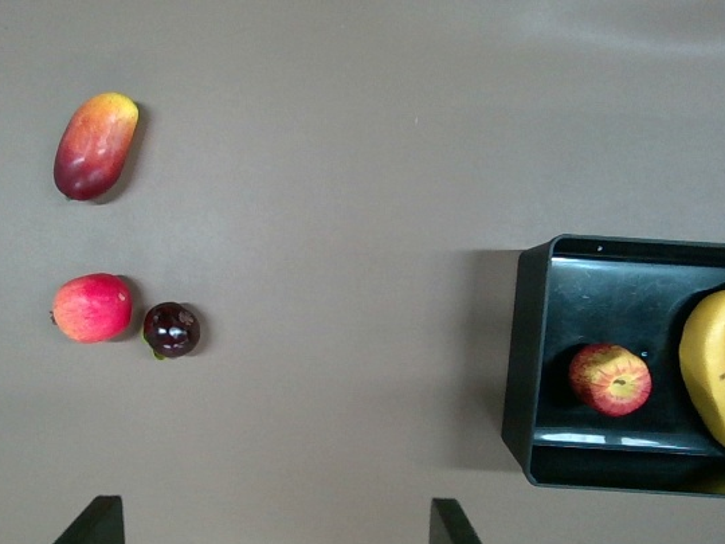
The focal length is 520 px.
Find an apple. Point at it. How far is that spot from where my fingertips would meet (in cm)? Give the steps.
Where the fingertips would meet: pixel (276, 525), depth ≈ 16.4 cm
Apple: pixel (610, 379), depth ≈ 52.2 cm
Forward = object depth - fingertip depth = 52.2 - 16.4 = 35.8 cm
Right of the fingertips ≈ 31.5 cm
Down from the fingertips ≈ -1.0 cm
Distance = √(forward² + right² + down²) = √(35.8² + 31.5² + (-1.0)²) = 47.7 cm
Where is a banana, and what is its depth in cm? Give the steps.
Location: (705, 341)
Edge pixels: (706, 296), (706, 426)
Apparent size = 426 - 296 = 130 px
True size ≈ 14.5 cm
Depth = focal length × true size / apparent size = 520 × 14.5 / 130 = 58.0 cm
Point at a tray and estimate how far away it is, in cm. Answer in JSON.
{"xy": [624, 292], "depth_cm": 58.0}
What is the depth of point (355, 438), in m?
0.606
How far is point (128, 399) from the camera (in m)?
0.610
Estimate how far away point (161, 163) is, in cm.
57.9
